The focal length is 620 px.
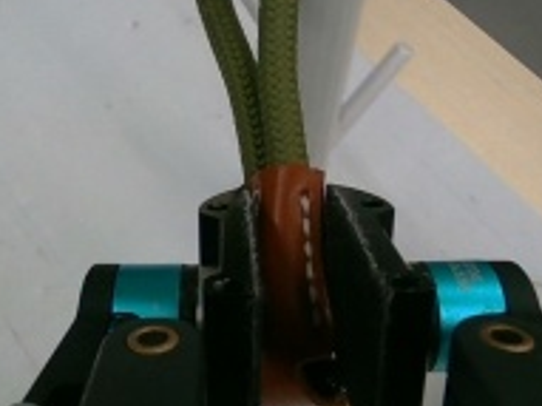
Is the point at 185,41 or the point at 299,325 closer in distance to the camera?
the point at 299,325

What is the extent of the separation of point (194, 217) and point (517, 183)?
0.588 ft

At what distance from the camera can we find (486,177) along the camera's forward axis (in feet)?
1.085

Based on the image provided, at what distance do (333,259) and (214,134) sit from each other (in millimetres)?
250

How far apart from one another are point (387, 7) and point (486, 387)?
368 millimetres

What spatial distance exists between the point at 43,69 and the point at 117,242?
4.74 inches

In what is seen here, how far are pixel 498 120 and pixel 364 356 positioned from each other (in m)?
0.317

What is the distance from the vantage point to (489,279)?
84 millimetres

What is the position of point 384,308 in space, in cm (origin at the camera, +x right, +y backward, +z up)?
(1.4, -7.6, -1.3)

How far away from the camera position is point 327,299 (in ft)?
0.313

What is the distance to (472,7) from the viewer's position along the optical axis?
1.207 metres

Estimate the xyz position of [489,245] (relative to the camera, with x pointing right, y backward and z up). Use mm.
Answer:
(108, -314, -21)

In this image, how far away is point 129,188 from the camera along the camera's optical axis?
32.0cm

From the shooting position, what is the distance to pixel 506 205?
32.4cm

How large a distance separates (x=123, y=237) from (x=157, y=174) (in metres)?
0.039

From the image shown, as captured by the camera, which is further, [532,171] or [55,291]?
[532,171]

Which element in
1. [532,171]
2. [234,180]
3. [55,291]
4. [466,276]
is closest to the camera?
[466,276]

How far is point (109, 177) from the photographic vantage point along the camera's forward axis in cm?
32.2

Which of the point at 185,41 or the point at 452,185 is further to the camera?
the point at 185,41

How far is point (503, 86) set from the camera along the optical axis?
0.378 meters

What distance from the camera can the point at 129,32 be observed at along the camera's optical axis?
0.365 metres

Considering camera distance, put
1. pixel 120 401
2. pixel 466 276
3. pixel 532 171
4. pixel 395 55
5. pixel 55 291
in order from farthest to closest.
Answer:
1. pixel 532 171
2. pixel 55 291
3. pixel 395 55
4. pixel 466 276
5. pixel 120 401

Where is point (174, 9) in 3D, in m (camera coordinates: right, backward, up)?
(-0.059, -0.374, 0.117)
